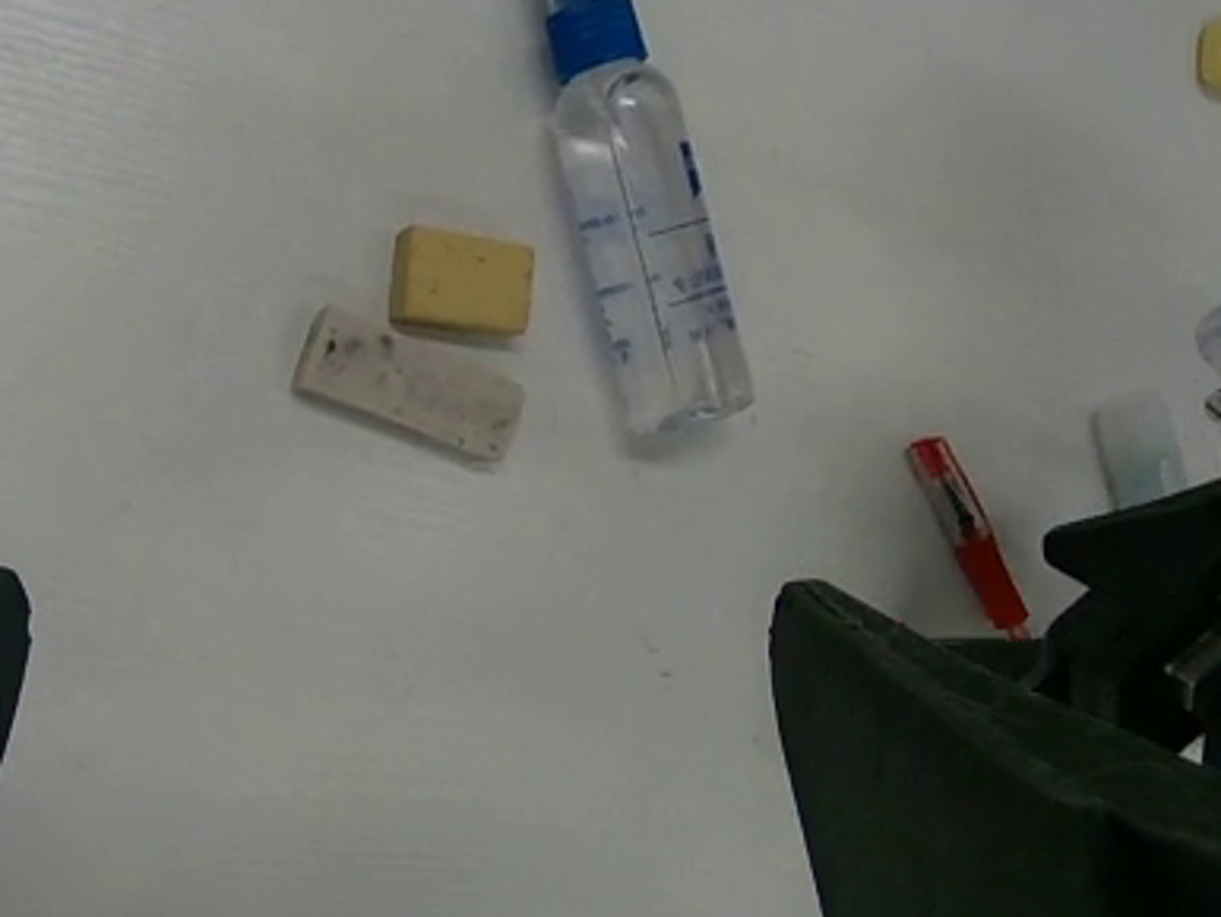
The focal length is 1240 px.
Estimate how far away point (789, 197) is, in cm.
34.4
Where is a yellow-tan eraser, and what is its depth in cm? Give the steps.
Location: (466, 283)
Endpoints: (392, 273), (530, 290)
Size in pixels = sqrt((530 - 392)**2 + (290 - 273)**2) = 139 px
Actual size ~ 3.4 cm
Distance = focal length * actual size / size in pixels = 1240 * 3.4 / 139 = 30.3 cm
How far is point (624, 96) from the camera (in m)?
0.298
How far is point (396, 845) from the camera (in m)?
0.302
